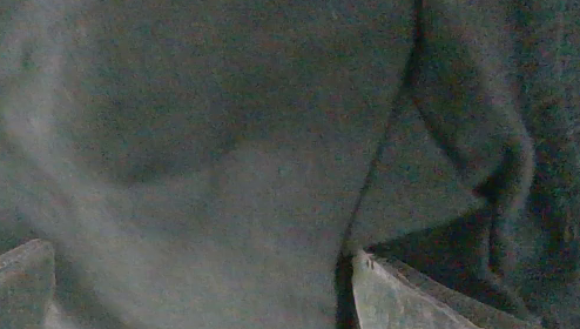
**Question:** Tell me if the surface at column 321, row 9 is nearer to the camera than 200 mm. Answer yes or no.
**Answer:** yes

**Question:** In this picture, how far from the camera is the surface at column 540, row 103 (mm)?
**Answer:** 116 mm

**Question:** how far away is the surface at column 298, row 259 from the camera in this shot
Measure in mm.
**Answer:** 140 mm

